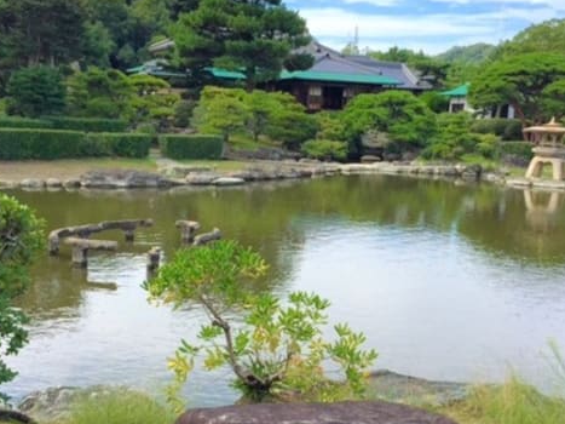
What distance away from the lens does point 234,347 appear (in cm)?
516

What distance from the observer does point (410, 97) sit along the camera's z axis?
3372cm

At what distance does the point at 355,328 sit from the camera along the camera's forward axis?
9083 mm

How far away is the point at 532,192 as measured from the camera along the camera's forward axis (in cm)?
2662

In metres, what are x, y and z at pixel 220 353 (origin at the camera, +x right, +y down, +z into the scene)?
(-0.38, 0.87, 4.86)

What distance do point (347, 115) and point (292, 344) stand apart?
29.4 meters

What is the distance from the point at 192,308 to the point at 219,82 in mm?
26574

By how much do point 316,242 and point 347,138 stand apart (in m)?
19.0

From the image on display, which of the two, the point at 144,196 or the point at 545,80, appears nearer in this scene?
the point at 144,196

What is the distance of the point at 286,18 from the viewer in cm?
3276

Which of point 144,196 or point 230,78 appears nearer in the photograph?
point 144,196

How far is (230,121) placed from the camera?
29725 mm

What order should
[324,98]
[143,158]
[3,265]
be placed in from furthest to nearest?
[324,98], [143,158], [3,265]

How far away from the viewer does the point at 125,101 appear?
99.2ft

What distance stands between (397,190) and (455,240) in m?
9.31

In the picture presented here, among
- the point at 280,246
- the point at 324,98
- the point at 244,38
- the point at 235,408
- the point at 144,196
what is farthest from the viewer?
the point at 324,98

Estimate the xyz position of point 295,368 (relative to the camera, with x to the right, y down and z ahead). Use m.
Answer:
(0.08, 1.00, 5.04)

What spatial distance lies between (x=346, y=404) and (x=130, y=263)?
369 inches

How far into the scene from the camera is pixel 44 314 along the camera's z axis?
9.22 metres

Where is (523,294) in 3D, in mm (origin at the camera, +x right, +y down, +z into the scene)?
(3477, 1197, 11402)

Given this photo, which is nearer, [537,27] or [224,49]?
[224,49]

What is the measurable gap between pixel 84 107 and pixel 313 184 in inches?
383

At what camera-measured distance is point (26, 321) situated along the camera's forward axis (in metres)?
4.40
